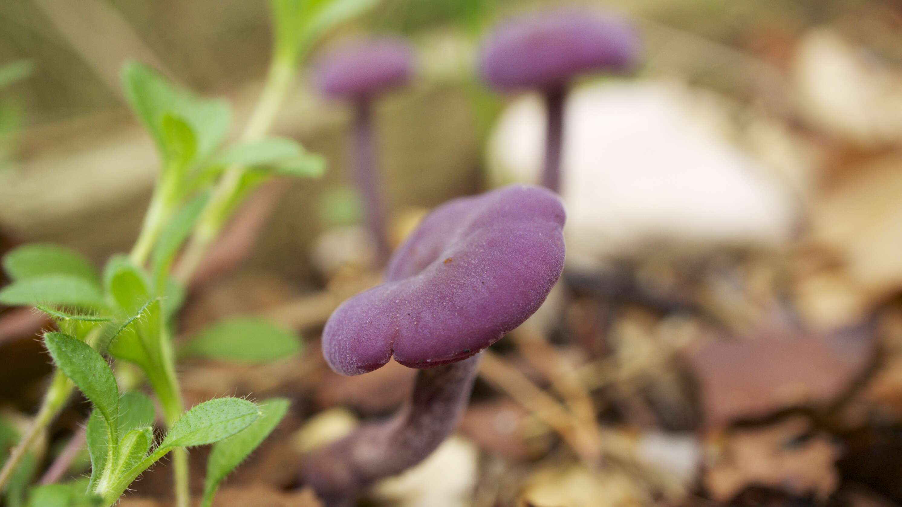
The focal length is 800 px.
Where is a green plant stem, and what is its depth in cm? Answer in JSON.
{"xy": [236, 172], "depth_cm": 10.0}
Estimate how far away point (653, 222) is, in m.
0.149
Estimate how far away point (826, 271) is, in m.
0.146
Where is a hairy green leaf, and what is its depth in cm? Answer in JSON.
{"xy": [244, 341], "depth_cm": 9.1}
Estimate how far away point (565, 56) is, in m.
0.113
